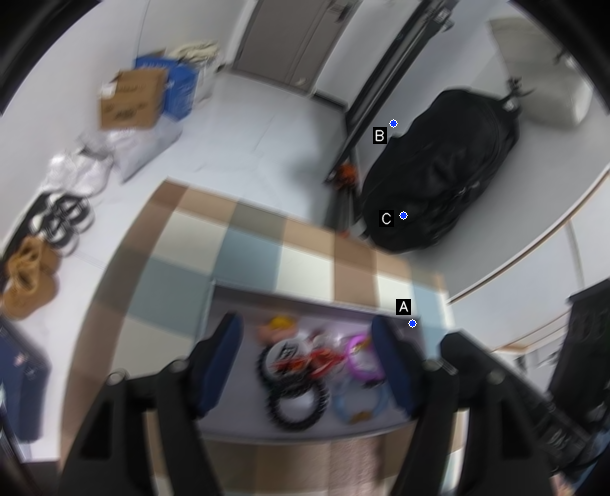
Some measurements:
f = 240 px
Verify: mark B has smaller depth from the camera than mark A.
No
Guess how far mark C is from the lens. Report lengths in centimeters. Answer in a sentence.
The camera's distance to mark C comes out to 46.8 centimeters.
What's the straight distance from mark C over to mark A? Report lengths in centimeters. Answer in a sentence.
Measured point to point, mark C and mark A are 32.9 centimeters apart.
